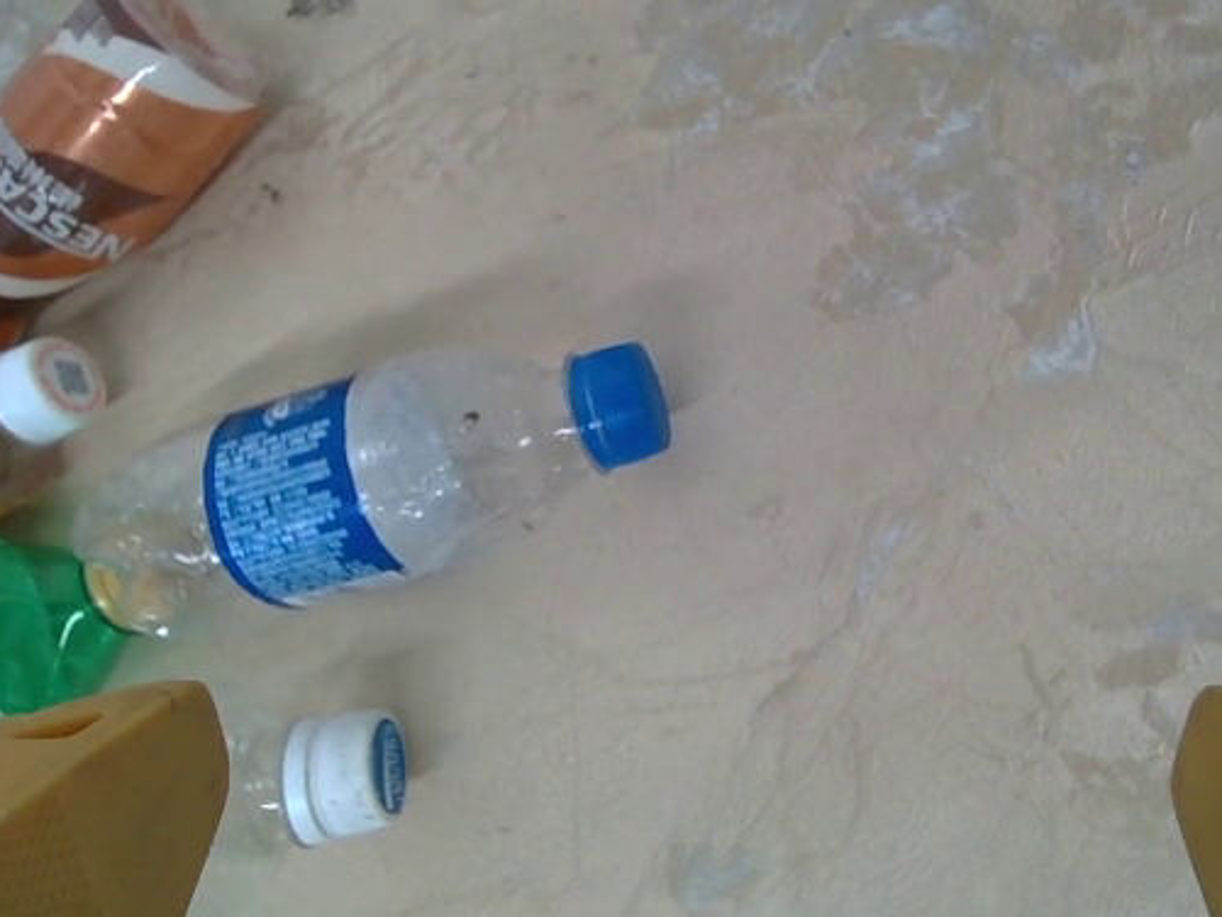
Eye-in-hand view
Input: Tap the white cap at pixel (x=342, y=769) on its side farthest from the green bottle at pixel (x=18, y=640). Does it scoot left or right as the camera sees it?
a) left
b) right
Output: a)
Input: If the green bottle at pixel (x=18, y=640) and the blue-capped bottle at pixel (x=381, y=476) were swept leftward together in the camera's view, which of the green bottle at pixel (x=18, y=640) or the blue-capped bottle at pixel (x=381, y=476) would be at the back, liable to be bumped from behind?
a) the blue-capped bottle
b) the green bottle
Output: a)
